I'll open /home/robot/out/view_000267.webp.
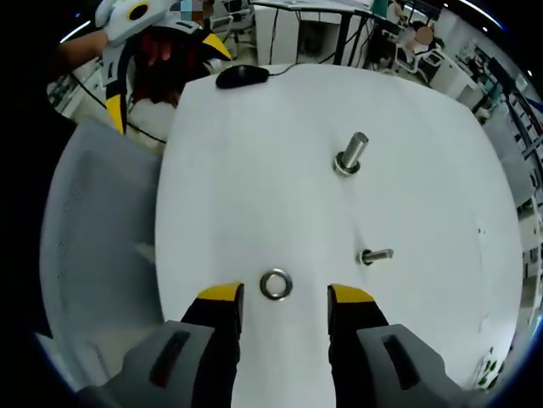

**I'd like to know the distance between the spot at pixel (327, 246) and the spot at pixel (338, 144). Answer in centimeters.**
15.0

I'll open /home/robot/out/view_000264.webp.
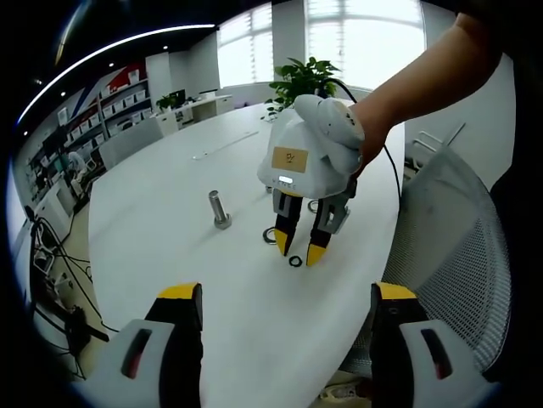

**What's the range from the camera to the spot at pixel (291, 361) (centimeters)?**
14.2

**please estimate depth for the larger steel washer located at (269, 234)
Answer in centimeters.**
28.4

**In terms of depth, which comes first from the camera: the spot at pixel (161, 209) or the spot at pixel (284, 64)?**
spot at pixel (161, 209)

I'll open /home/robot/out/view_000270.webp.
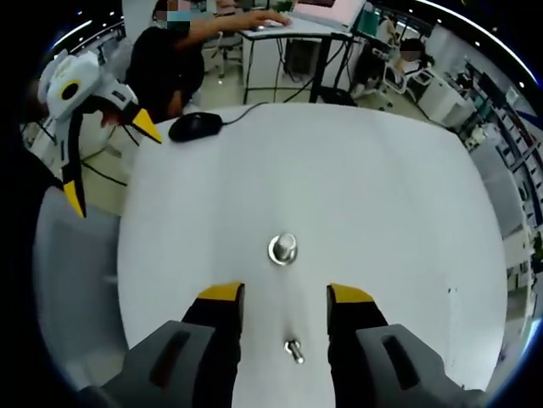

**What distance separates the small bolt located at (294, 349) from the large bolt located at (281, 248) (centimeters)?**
12.2

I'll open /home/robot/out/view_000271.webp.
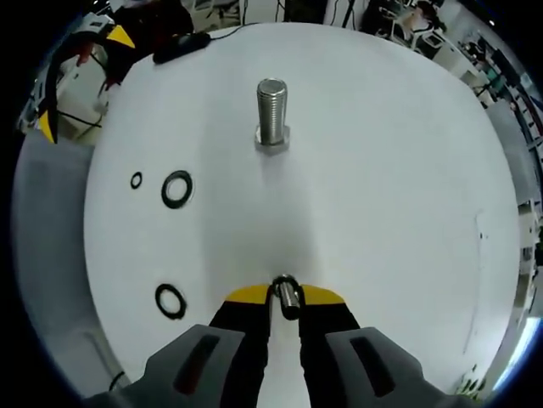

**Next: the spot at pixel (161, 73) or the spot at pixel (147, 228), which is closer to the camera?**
spot at pixel (147, 228)

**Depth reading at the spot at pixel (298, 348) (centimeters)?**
12.0

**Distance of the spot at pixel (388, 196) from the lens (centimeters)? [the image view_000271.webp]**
14.9

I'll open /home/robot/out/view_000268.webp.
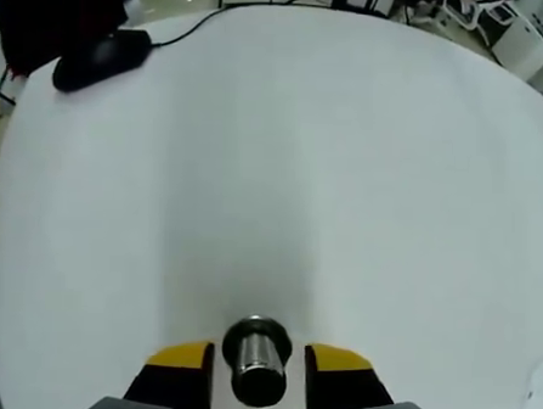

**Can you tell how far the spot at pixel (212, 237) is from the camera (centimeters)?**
14.7

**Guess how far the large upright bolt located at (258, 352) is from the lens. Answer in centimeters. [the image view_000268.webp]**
8.5

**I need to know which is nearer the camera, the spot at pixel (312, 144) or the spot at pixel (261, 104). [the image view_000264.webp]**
spot at pixel (312, 144)

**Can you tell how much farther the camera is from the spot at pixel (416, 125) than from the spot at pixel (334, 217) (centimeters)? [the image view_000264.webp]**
157.6

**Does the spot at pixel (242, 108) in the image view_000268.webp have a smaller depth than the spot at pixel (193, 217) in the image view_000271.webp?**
no

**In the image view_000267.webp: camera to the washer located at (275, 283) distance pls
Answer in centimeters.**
18.3

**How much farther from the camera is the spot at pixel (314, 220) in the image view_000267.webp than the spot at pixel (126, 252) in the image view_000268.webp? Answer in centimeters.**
6.6

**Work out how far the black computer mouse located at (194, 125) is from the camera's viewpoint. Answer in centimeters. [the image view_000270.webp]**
28.3

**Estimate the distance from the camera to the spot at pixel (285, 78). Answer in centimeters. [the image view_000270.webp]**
166.0

